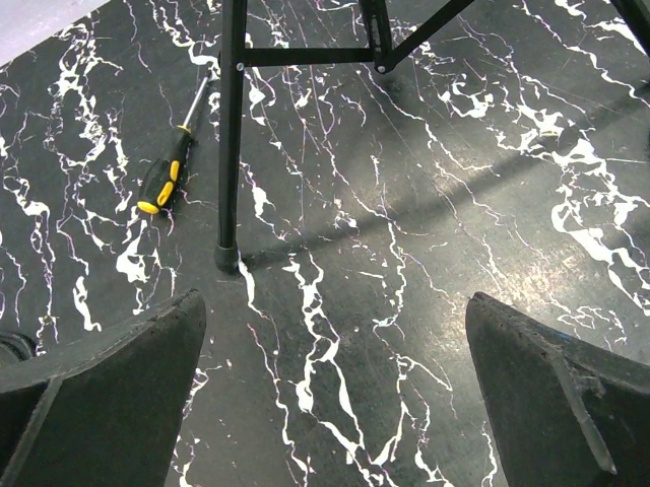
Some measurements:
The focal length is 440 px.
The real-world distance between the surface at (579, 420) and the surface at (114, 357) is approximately 92 mm.
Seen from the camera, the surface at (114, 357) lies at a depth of 91 mm.
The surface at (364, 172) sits 352 mm from the camera.
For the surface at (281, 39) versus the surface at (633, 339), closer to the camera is the surface at (633, 339).
